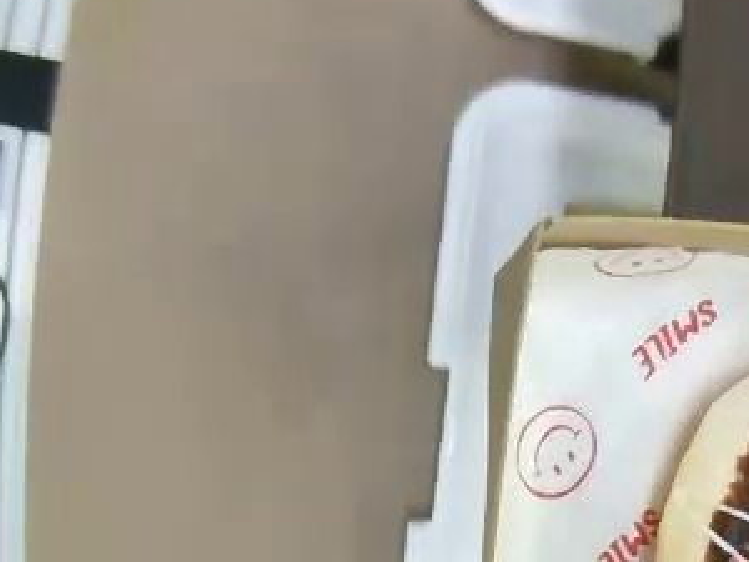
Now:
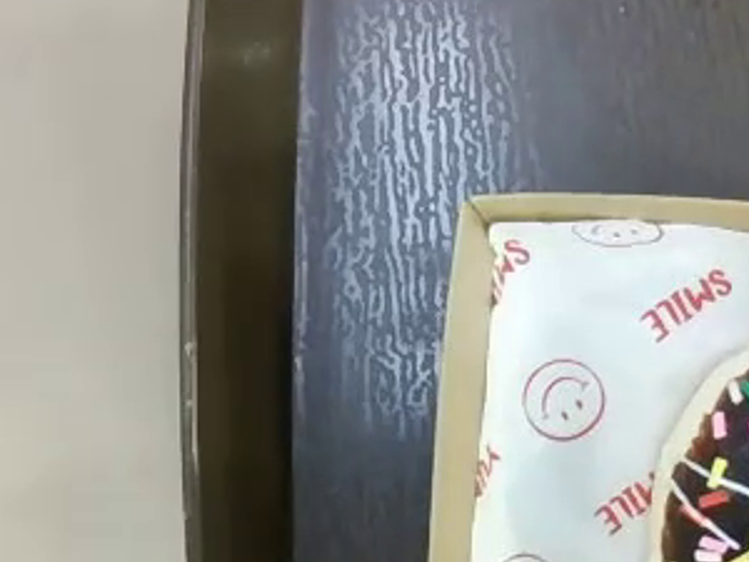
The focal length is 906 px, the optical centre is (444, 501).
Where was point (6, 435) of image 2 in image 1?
[235, 304]
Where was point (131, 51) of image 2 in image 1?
[380, 21]
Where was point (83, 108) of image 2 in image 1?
[337, 56]
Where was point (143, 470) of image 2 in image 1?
[355, 340]
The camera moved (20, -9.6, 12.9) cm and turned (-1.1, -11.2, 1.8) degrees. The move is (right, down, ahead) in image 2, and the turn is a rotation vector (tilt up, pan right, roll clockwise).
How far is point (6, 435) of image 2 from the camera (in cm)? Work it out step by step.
Match in image 1: (235, 304)
Lens distortion: too large to triangulate
Depth by eye ≈ 43.0 cm
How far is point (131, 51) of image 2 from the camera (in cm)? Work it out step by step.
Match in image 1: (380, 21)
Lens distortion: too large to triangulate
Depth by eye ≈ 37.9 cm
